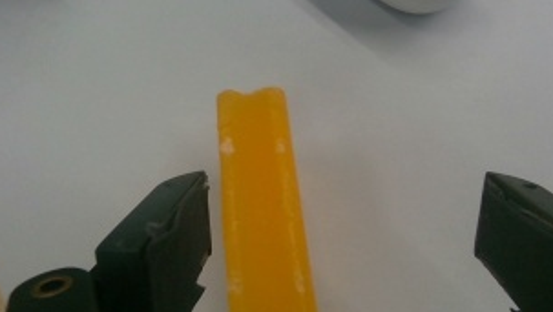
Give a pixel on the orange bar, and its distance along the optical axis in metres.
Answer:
(265,230), 0.140 metres

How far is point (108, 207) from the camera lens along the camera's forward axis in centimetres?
21.9

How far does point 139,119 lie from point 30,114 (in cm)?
6.6

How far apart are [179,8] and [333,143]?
0.15 metres

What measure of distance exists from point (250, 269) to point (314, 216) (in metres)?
0.08

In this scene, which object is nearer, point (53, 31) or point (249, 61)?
point (249, 61)

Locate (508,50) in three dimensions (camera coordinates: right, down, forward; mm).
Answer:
(152, -70, 251)

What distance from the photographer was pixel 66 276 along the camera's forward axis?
69 mm

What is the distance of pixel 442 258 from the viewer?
0.19 m

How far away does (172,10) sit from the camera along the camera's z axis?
28.4 cm

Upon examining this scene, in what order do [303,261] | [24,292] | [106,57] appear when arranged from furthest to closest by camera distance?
1. [106,57]
2. [303,261]
3. [24,292]

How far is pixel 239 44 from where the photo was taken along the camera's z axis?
26.6 centimetres

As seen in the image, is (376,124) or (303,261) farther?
(376,124)

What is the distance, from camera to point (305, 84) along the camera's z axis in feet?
0.81

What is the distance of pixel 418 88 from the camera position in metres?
0.24

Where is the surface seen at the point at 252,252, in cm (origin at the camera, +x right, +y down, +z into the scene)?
(-0.8, 3.4, 13.8)

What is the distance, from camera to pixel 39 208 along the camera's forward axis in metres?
0.22

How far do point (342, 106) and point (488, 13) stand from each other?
13.0 cm
